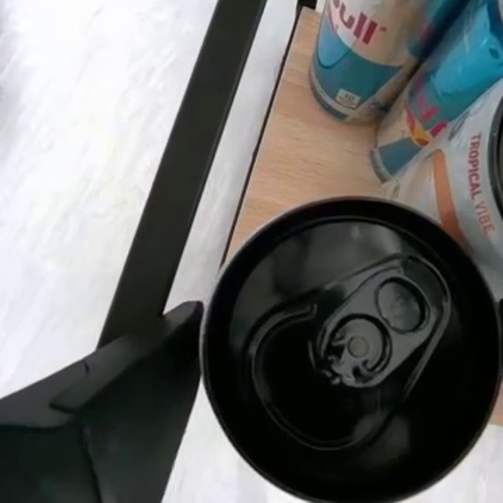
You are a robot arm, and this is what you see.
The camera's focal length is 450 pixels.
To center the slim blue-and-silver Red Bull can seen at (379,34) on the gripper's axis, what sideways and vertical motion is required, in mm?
Right: 16 millimeters, up: 73 millimeters.
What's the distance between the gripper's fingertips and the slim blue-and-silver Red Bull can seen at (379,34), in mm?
About 119 millimeters.
